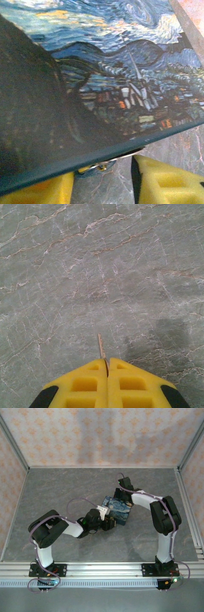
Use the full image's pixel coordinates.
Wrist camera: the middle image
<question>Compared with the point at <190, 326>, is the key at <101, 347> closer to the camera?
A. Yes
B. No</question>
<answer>B.</answer>
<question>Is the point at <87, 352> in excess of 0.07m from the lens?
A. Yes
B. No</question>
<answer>A.</answer>
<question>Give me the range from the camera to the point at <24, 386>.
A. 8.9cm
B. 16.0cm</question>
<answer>B.</answer>
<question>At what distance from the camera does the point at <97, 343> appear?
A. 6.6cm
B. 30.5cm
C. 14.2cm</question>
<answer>C.</answer>
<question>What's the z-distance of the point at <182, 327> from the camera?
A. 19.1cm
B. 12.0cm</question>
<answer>B.</answer>
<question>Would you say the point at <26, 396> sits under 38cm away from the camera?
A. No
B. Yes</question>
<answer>B.</answer>
